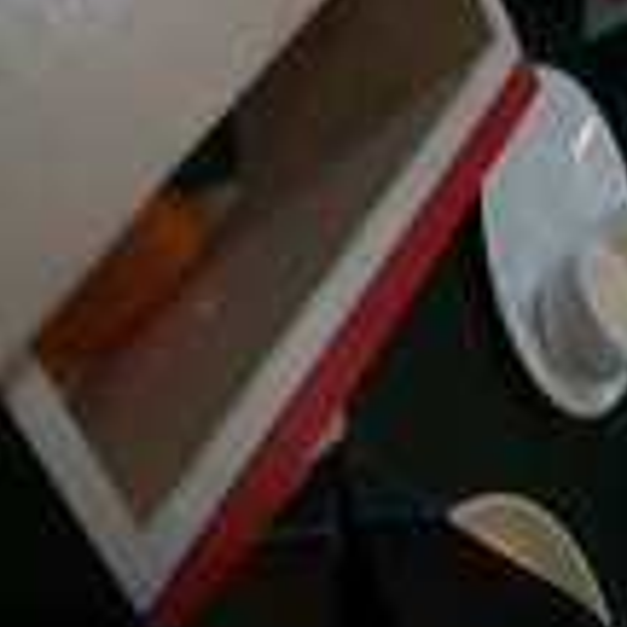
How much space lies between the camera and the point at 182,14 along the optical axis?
11.9 centimetres

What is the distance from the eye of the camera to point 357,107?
21.9 centimetres

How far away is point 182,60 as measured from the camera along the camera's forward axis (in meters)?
0.118

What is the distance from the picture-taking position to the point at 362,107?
21.8 cm

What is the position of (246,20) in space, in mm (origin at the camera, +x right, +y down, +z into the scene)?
(-9, -30, 125)

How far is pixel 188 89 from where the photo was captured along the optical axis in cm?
11.8

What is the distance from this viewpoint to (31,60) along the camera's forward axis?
10.5cm

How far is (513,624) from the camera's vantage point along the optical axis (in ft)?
0.298

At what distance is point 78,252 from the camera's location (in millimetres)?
106

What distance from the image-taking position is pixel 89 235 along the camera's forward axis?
10.7 centimetres
